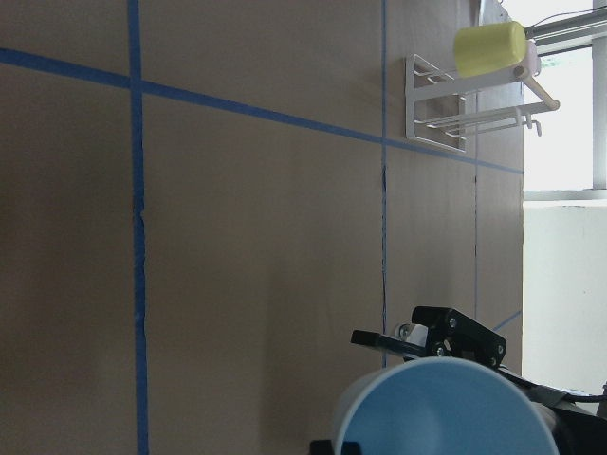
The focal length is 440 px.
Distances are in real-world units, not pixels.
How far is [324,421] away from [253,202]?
29.6 centimetres

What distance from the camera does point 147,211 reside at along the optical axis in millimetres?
359

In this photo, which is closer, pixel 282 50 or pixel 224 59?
pixel 224 59

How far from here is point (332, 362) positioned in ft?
1.841

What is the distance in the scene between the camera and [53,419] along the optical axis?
306mm

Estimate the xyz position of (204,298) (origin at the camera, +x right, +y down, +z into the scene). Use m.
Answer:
(-0.091, 0.062, 0.404)

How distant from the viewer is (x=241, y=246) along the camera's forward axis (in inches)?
17.25

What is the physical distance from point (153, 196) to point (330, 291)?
0.270 metres

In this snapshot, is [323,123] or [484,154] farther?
[484,154]

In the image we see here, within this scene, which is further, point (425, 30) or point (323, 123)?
point (425, 30)

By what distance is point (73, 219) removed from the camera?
31.4cm

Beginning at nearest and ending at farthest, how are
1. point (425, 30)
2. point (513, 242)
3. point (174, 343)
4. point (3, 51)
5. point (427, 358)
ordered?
point (427, 358), point (3, 51), point (174, 343), point (425, 30), point (513, 242)

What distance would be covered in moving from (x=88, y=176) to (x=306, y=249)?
0.854ft

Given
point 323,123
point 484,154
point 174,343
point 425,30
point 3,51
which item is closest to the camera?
point 3,51

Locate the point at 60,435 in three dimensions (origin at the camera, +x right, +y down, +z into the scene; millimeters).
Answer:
(-172, 145, 309)

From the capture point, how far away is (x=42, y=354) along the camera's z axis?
300 millimetres

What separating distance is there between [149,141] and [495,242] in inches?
36.65

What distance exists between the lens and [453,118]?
2.331 feet

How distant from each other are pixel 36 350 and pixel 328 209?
34.5 cm

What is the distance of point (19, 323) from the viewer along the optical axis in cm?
28.9

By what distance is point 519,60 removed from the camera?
63.1 centimetres

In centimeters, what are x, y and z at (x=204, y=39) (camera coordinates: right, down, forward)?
(-9.0, -17.3, 39.9)

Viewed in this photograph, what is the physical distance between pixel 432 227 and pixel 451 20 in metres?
0.404
